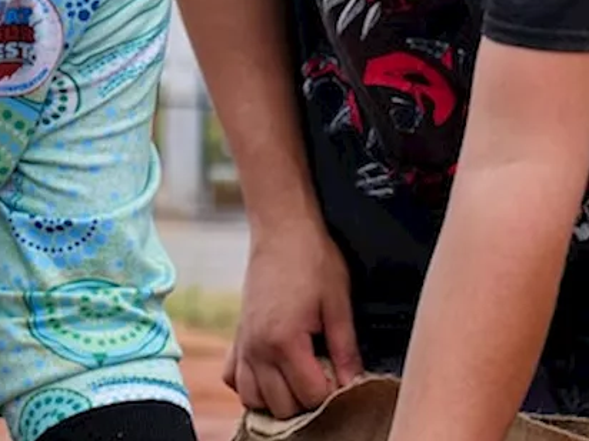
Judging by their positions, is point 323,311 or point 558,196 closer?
point 558,196

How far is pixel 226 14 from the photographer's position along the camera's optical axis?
3.05 meters

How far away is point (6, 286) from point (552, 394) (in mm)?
667

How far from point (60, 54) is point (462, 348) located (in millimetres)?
575

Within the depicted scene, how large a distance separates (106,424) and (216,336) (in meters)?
9.48

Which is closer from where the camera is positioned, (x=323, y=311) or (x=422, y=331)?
(x=422, y=331)

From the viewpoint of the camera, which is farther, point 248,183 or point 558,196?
point 248,183

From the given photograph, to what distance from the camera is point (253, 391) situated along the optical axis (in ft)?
9.86

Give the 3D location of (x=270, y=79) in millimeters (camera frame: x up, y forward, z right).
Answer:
(178, 3050, -29)

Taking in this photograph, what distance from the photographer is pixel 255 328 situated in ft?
9.73

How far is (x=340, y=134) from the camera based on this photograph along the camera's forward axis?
9.89 ft

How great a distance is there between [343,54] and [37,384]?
0.53 m

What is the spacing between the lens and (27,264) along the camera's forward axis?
8.94 feet

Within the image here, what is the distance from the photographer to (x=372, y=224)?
2977 mm

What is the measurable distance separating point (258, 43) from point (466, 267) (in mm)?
746

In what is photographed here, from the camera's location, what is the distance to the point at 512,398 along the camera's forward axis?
244 cm

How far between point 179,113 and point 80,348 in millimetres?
23006

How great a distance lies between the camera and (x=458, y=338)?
2.40 meters

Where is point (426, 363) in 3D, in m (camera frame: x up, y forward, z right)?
(-0.14, 2.42, 0.13)

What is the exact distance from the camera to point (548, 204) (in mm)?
2397

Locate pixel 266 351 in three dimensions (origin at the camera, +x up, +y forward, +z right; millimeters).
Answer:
(-161, 2959, -34)
